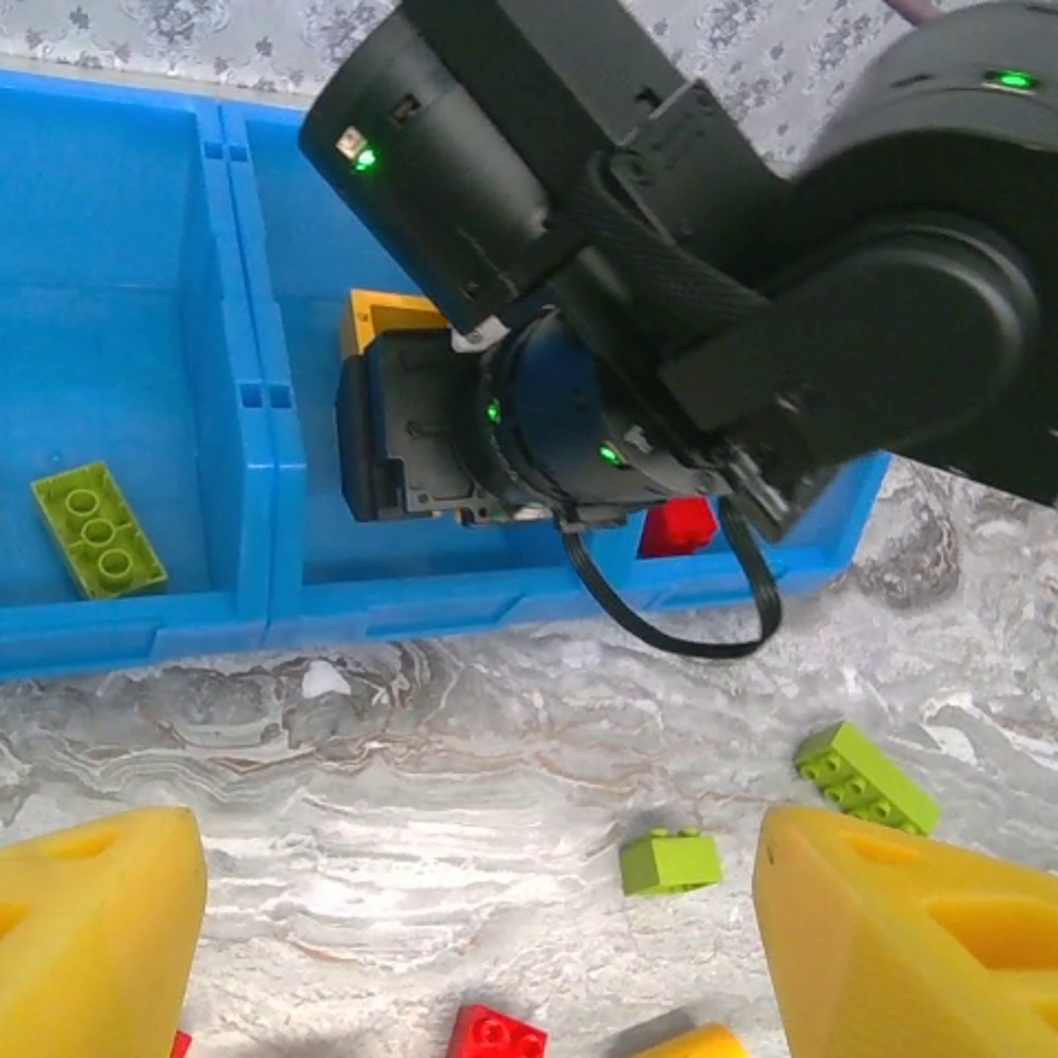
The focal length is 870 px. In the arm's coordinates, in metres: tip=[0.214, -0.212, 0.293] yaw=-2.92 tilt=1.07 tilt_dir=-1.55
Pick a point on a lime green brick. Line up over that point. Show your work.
Lime green brick: at (106, 549)
Spot straight below the gripper: (215, 1028)
Offset right in the picture ≈ -0.076 m
Offset up in the picture ≈ 0.172 m
Picture right, in the arm's axes = (cos(yaw), sin(yaw)) = (cos(-2.92), sin(-2.92)) = (-0.976, -0.220)
Picture up, in the arm's axes = (-sin(yaw), cos(yaw)) = (0.220, -0.976)
Move = offset right × picture right + offset up × picture up = -0.076 × (-0.976, -0.220) + 0.172 × (0.220, -0.976) = (0.112, -0.151) m
New position = tip + move = (0.214, -0.212) + (0.112, -0.151) = (0.326, -0.363) m
Distance to move = √(0.112² + (-0.151)²) = 0.188 m
Already lined up (within 0.02 m)? 0.188 ≥ 0.02, so no
